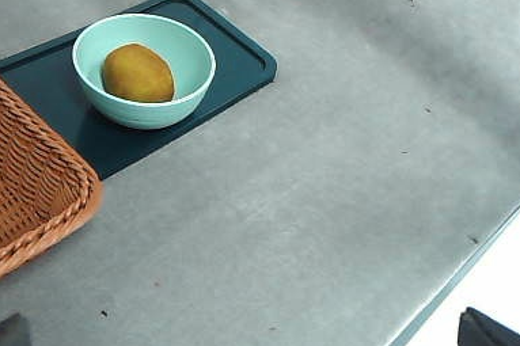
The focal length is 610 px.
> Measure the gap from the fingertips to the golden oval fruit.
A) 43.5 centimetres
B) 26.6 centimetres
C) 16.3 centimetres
A)
